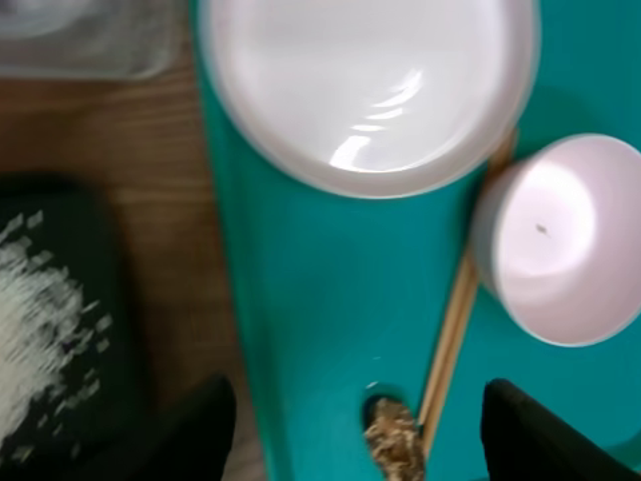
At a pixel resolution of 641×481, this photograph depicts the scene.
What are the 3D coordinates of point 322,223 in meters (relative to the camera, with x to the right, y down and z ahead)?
(0.002, -0.010, 0.268)

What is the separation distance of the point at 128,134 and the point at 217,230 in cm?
7.2

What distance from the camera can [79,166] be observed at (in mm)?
255

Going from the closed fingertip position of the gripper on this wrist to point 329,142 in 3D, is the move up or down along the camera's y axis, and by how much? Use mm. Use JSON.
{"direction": "up", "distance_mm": 92}

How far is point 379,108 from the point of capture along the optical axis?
0.259m

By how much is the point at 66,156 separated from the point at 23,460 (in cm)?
17.9

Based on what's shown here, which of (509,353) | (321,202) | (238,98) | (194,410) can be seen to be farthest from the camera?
(509,353)

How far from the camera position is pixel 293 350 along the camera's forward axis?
0.905 ft

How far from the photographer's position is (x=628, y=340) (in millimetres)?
295

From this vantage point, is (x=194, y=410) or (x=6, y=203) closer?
(x=194, y=410)

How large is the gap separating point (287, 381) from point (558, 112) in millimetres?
248

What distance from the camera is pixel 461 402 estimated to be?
290mm

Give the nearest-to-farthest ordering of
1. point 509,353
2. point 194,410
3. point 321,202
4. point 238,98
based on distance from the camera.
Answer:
point 194,410
point 238,98
point 321,202
point 509,353

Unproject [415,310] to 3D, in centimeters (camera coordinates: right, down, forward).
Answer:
(6.3, 4.6, 27.9)

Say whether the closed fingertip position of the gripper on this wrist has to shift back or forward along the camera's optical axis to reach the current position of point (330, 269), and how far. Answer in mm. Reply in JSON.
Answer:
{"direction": "forward", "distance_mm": 177}

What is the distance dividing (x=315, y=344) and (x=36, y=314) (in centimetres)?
16.0

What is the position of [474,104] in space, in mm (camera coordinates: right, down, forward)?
(96, -84, 261)

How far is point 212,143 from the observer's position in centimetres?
24.8

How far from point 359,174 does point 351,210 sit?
0.023 m

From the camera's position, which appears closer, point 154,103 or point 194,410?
point 194,410

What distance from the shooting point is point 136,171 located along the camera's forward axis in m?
0.258

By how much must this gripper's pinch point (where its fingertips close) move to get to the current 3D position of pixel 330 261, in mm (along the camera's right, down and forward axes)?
(-1, -21, 176)

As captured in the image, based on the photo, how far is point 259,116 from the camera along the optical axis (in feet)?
0.820

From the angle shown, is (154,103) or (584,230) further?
(584,230)

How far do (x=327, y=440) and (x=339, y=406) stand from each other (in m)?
0.024

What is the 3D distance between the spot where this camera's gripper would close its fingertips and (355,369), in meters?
0.193

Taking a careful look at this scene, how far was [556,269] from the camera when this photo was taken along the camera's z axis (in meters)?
0.280
